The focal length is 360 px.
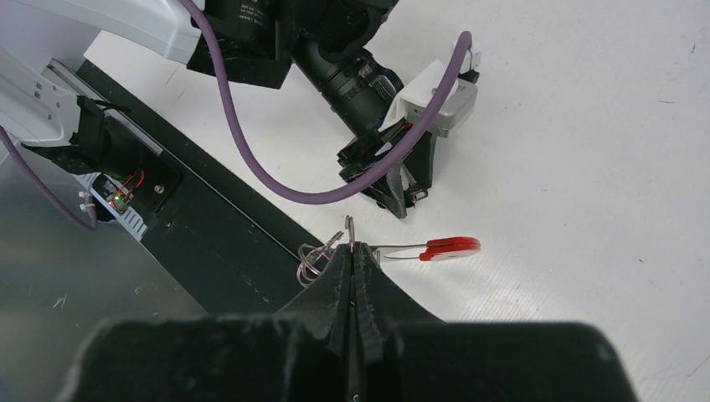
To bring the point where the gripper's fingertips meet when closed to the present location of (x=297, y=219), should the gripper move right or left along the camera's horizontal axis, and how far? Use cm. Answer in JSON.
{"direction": "left", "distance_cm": 7.4}

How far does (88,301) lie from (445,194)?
0.535m

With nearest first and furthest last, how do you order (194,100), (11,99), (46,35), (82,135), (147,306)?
(11,99), (82,135), (147,306), (194,100), (46,35)

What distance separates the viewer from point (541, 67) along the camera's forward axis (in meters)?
0.429

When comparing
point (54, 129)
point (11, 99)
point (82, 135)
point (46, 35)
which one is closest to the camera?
point (11, 99)

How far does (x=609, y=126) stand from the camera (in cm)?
39.7

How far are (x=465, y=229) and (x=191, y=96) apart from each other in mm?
456

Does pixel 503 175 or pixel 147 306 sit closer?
pixel 503 175

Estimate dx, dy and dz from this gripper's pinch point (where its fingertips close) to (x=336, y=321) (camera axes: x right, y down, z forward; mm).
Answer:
(-3, 5, -78)

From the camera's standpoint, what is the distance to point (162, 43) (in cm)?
26.5

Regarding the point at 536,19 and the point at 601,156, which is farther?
the point at 536,19

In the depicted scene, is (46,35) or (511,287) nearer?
(511,287)

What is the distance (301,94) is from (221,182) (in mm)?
169

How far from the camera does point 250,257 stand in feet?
1.559

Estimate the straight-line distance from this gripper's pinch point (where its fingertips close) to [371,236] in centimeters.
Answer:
29.4

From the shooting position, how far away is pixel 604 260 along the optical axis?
372 mm

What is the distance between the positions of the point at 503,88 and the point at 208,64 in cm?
33.3

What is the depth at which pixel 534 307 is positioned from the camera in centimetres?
38.0

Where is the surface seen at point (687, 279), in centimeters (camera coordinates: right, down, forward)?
(32.5, 7.4, 35.0)

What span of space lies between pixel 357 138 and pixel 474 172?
161 mm

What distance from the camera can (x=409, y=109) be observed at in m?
0.291

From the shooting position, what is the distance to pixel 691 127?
37.6cm

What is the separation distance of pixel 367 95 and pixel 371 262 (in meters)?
0.237

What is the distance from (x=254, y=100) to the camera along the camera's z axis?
527mm

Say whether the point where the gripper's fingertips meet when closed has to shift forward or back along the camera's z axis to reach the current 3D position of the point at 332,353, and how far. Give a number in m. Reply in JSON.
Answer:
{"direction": "back", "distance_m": 0.104}

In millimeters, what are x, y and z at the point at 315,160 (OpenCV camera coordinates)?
(-54, -58, 481)

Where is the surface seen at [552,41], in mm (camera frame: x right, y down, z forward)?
(237, -196, 432)
